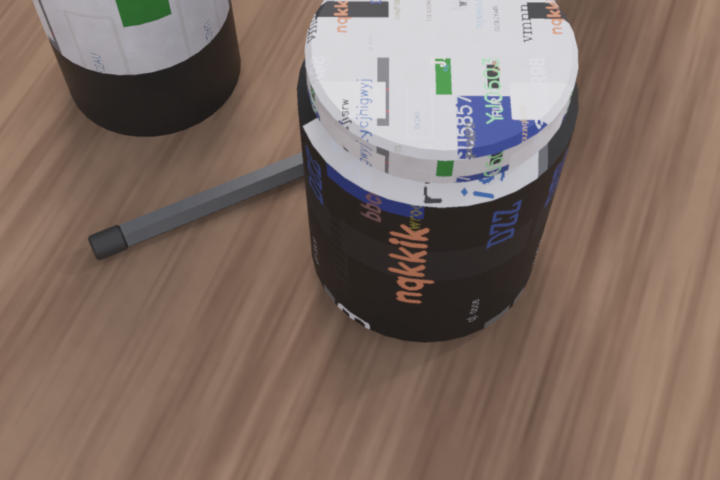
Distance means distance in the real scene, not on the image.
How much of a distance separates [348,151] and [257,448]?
0.121 metres

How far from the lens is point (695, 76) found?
42.8 cm

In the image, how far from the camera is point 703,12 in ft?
1.467

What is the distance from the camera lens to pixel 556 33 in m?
0.285

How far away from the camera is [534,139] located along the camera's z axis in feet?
0.889

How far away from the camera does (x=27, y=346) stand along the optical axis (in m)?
0.363

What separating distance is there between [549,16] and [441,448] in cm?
15.2

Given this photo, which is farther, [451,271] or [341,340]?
[341,340]

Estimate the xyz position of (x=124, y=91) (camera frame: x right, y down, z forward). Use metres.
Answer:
(-0.093, -0.059, 0.387)

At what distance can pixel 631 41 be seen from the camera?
0.438 meters

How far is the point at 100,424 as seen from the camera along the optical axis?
0.347 m

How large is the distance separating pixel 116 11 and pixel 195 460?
0.530 ft

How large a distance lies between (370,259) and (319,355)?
0.061 m

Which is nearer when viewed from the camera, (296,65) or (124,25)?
(124,25)

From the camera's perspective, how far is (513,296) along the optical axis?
35.5cm

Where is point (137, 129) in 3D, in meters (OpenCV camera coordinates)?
(-0.093, -0.046, 0.408)

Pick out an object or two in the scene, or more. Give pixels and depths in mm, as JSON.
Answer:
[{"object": "pencil", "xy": [195, 207], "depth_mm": 383}]

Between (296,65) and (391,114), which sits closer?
(391,114)
